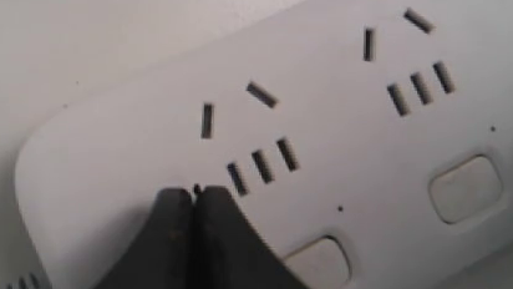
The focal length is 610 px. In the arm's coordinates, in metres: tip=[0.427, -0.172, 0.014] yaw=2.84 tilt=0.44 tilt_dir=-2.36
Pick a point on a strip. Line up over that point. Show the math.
Strip: pixel (127, 137)
Where the gripper would land: (160, 223)
Offset right in the image ≈ -0.011 m
Offset up in the image ≈ 0.023 m
Image right, in the arm's axes = (cos(yaw), sin(yaw)) = (cos(2.84), sin(2.84)) = (-0.955, 0.297)
Image up, in the arm's axes = (-sin(yaw), cos(yaw)) = (-0.297, -0.955)
Move = offset right · image right + offset up · image up = -0.011 · (-0.955, 0.297) + 0.023 · (-0.297, -0.955) = (0.004, -0.025) m
Goal = tip + move = (0.427, -0.172) + (0.004, -0.025) = (0.431, -0.197) m
Length of the move = √(0.004² + (-0.025)²) = 0.025 m
Lined up before the move (within 0.02 m)? 0.025 ≥ 0.02, so no
